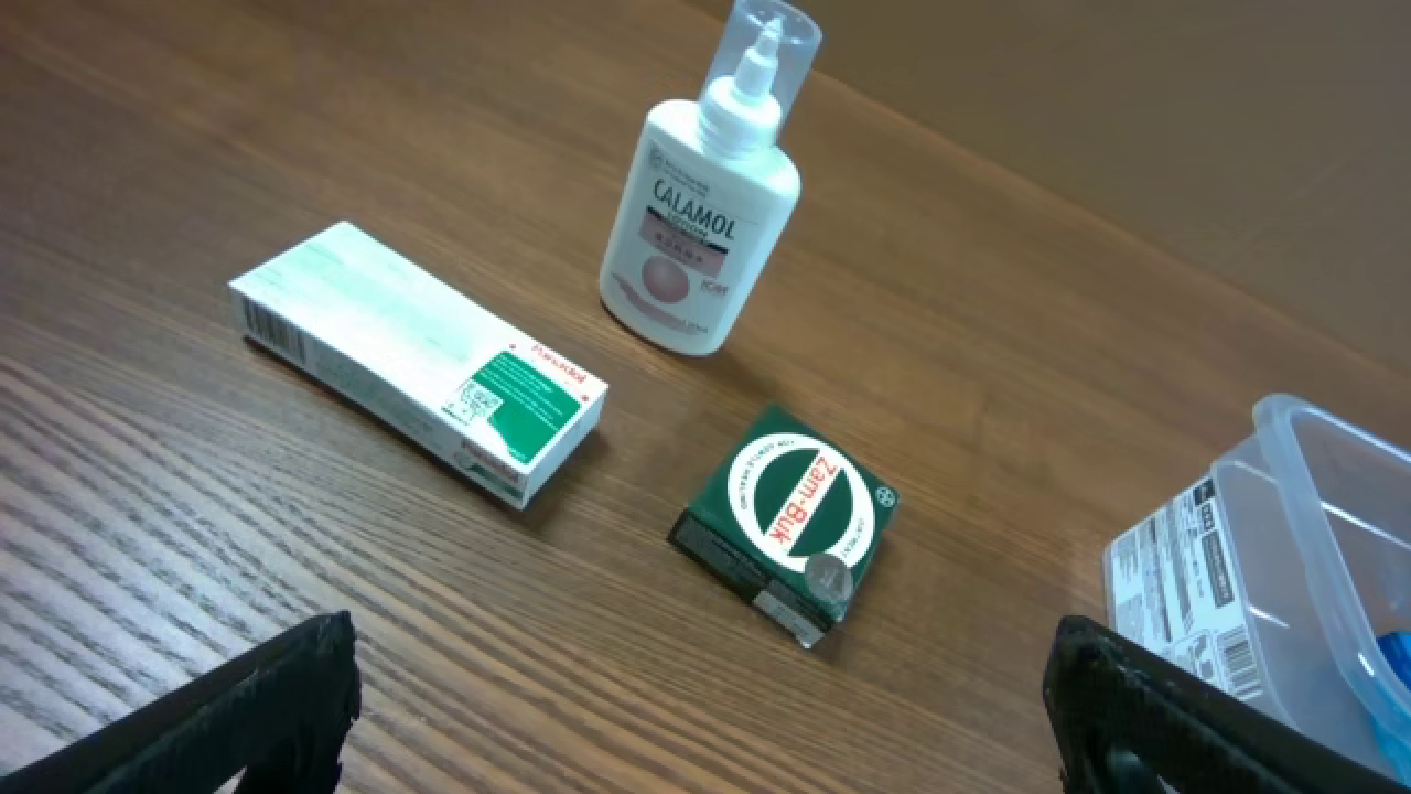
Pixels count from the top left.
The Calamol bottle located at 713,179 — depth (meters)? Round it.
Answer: 0.25 meters
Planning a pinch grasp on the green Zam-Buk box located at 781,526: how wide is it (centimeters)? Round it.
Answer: 6 centimeters
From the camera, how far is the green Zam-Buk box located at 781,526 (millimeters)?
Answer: 245 millimeters
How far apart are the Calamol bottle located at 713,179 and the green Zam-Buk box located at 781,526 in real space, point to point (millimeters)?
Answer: 123 millimeters
